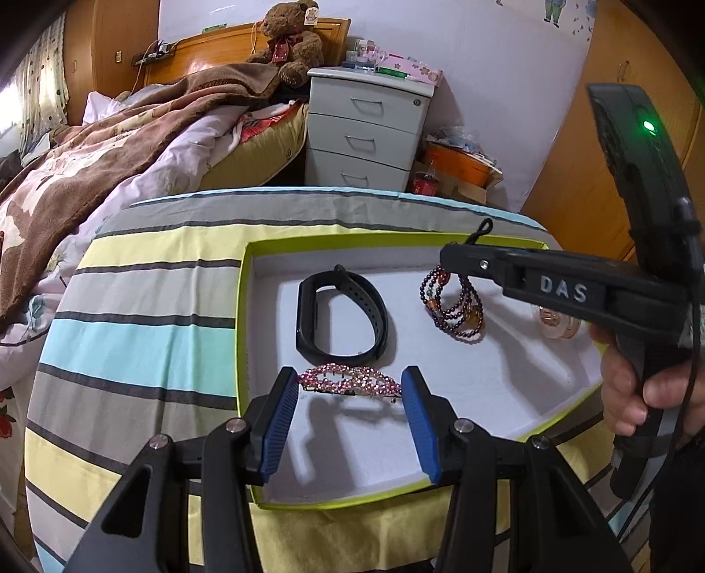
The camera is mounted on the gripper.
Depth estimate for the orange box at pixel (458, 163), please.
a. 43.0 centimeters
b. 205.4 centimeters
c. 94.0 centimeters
c
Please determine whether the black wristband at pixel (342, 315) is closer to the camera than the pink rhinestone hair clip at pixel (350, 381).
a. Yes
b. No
b
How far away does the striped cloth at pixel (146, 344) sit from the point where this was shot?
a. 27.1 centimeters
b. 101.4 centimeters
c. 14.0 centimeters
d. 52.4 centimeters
c
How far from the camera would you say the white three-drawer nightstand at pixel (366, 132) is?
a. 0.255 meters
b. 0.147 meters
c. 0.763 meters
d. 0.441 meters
c
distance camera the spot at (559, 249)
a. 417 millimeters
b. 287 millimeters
b
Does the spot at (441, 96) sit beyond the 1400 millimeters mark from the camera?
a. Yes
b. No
b
